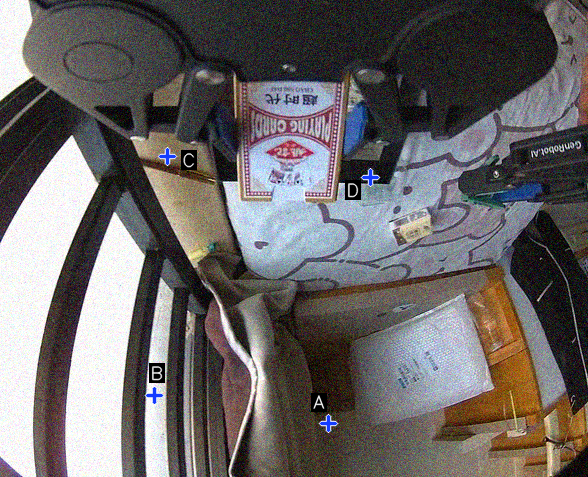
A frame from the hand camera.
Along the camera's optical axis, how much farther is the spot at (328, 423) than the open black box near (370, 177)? about 54.0 cm
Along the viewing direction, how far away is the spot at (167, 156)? about 39.0 cm
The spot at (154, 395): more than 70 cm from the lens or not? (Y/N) N
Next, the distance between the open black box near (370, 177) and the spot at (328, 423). about 99.4 cm
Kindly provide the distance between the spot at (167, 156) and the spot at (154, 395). about 37.7 cm
